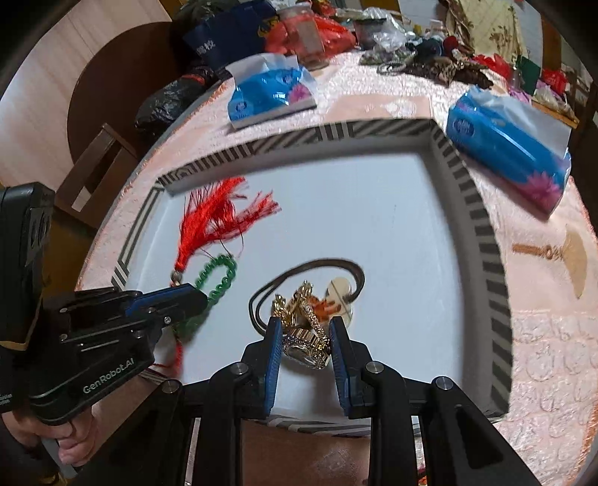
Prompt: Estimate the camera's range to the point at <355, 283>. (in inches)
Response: 5.8

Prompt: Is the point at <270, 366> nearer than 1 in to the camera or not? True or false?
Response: False

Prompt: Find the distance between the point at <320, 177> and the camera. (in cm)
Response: 19.8

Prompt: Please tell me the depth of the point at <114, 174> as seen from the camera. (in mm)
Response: 606

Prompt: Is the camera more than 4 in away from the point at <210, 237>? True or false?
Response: True

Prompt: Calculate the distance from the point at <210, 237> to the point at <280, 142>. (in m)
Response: 0.115

